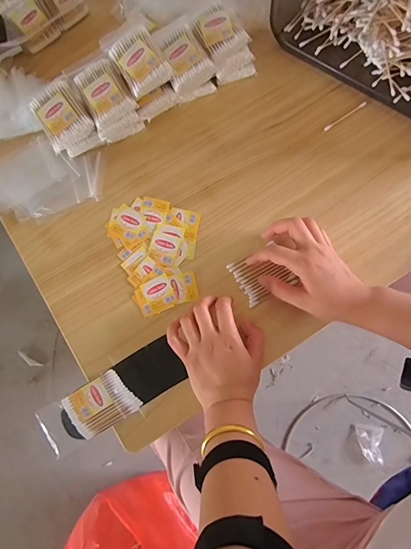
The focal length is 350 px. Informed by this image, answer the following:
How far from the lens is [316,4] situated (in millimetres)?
500

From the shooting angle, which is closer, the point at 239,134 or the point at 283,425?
the point at 239,134

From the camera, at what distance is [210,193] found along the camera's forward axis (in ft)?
1.618

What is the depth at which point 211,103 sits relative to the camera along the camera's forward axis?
51.2 cm

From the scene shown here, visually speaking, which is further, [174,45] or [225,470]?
[174,45]

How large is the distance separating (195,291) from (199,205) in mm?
123

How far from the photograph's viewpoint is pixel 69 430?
0.433m

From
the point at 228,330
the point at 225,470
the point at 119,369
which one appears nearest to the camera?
the point at 225,470

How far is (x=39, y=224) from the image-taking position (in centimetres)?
50.0

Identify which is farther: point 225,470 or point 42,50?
point 42,50

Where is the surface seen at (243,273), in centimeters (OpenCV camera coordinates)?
(5.1, -0.1, 46.2)

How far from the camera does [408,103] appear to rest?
48.3 cm

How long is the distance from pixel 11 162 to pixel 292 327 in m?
0.457

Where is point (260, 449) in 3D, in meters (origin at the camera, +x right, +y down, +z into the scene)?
(0.054, 0.173, 0.345)

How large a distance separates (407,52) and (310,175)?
0.693 ft

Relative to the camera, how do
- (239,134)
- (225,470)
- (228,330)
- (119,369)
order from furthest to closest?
(239,134)
(119,369)
(228,330)
(225,470)

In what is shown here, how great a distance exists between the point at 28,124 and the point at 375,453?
1.020m

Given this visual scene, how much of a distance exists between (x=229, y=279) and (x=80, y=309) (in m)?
0.206

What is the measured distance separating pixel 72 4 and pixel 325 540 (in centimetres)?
79.0

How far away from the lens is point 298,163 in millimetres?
493

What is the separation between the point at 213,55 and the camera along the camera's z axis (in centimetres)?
45.9

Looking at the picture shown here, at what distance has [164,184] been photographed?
0.501 metres

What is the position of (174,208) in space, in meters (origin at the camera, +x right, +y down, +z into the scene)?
(-0.044, -0.093, 0.489)
